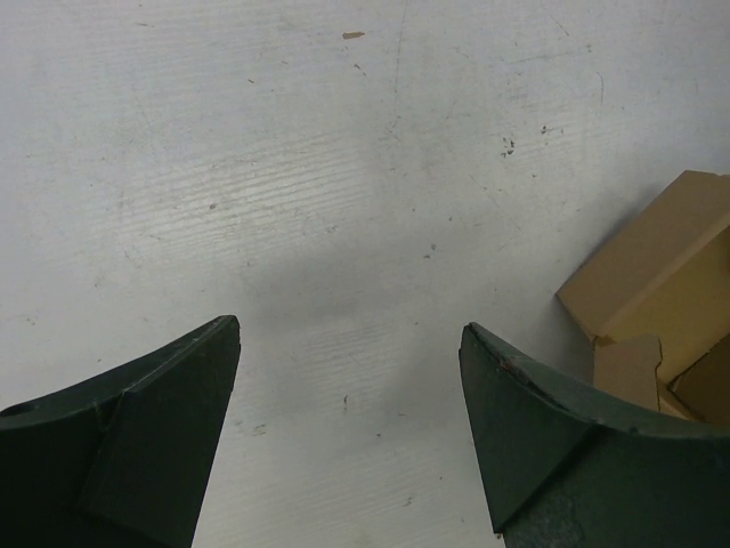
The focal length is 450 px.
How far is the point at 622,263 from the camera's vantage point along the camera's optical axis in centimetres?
25.0

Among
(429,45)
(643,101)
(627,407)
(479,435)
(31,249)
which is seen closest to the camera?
(627,407)

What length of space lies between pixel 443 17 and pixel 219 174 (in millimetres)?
157

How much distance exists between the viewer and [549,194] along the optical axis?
27.7cm

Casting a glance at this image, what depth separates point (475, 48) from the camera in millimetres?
263

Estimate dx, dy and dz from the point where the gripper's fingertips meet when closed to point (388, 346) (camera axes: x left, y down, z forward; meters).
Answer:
(-0.020, 0.023, 0.119)

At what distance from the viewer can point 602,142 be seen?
28.0 centimetres

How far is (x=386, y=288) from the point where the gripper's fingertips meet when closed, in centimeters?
11.8

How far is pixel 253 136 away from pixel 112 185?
7.9 cm

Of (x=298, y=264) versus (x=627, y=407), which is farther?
(x=298, y=264)

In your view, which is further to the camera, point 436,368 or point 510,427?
point 436,368

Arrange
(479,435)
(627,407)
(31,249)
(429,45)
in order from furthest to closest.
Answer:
1. (429,45)
2. (31,249)
3. (479,435)
4. (627,407)

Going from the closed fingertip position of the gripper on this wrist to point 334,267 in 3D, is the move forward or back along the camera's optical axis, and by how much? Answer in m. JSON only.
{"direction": "forward", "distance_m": 0.111}

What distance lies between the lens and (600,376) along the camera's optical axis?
226 mm

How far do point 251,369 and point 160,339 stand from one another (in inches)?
2.07

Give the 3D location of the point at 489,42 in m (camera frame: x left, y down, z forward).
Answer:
(-0.075, -0.140, 0.264)

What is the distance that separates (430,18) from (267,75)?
3.94 inches

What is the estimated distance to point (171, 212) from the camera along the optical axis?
24.3 centimetres

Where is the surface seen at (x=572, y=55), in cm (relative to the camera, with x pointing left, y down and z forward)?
(-12.9, -13.7, 27.2)

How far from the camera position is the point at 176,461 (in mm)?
102

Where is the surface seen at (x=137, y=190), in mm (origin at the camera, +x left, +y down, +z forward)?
(121, -48, 239)

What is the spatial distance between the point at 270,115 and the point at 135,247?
10.3cm

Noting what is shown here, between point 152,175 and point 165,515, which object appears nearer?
point 165,515

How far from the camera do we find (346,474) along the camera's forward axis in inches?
10.67

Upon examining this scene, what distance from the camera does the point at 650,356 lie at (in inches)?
7.72

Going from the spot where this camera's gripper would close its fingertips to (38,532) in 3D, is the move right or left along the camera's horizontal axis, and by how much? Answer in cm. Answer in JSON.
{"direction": "left", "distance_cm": 4.2}

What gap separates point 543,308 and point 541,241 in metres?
0.043
